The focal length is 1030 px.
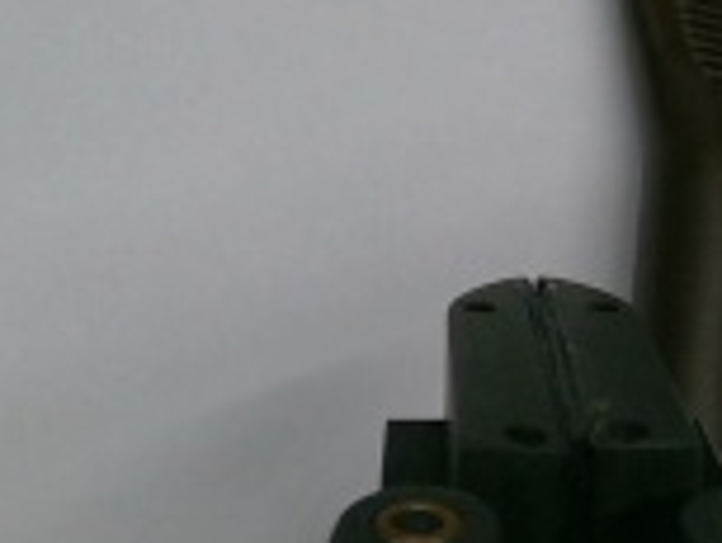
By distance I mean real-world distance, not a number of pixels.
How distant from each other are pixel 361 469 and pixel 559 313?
49 millimetres

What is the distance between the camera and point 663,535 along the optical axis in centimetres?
7.5

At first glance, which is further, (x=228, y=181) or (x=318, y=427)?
(x=228, y=181)

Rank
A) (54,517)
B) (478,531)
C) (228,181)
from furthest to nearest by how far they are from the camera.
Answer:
(228,181) > (54,517) > (478,531)

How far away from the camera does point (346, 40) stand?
0.569 feet

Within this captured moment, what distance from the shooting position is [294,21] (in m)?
0.176

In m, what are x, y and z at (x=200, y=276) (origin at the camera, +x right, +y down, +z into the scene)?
(-0.023, 0.001, 0.152)

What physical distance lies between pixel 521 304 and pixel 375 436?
45 millimetres

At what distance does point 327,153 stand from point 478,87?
0.090ft

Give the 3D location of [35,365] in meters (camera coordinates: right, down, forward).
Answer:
(-0.045, 0.013, 0.146)

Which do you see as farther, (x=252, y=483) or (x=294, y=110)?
(x=294, y=110)

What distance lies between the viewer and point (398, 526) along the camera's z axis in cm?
7.2

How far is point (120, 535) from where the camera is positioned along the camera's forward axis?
0.439 feet

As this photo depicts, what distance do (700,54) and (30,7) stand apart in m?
0.108

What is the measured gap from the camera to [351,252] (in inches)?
6.05

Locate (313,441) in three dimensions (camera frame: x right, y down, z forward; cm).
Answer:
(-0.6, 2.3, 13.9)

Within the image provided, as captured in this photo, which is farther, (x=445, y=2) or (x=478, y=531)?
(x=445, y=2)

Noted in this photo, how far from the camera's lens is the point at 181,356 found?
5.75 inches

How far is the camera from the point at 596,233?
0.507 ft

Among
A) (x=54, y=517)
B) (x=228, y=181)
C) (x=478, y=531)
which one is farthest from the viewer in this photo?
(x=228, y=181)

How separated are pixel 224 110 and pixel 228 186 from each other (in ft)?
0.047

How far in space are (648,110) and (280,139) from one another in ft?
0.194

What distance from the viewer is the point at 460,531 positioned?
2.77 inches
